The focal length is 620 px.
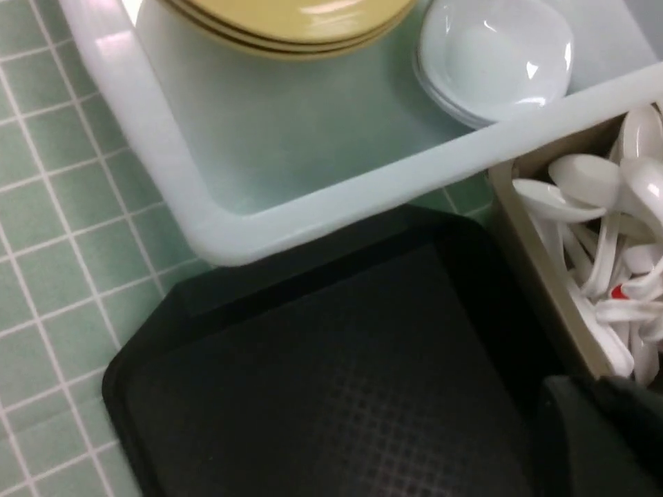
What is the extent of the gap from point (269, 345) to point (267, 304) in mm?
29

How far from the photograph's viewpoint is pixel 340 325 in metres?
0.454

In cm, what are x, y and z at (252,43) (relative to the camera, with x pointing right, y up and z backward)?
(-5.1, 13.2, -40.9)

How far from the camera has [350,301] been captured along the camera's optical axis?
460 mm

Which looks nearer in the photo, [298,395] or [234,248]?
[234,248]

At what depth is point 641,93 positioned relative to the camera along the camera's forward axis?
0.398 metres

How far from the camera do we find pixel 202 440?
416mm

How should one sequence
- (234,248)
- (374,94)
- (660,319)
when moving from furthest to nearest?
(374,94), (660,319), (234,248)

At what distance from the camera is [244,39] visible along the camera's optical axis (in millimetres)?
404

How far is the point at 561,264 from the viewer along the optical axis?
1.416ft

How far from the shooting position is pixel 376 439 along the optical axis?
0.436m

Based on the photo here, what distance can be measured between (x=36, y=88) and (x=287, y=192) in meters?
0.194

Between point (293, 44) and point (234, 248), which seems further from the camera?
point (293, 44)

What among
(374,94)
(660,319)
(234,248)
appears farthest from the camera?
(374,94)

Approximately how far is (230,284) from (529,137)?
0.211m

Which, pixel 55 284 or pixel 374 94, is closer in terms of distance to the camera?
pixel 55 284

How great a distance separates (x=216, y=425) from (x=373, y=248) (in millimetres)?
167

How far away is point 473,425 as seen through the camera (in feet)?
1.480

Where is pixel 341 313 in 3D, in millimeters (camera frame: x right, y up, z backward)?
(7, -48, -456)

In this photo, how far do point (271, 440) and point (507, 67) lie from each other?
0.343 meters

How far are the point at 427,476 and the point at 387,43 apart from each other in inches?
13.60

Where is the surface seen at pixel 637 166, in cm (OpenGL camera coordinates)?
(20.7, 5.5, -41.8)

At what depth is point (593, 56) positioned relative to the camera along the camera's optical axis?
0.562 meters
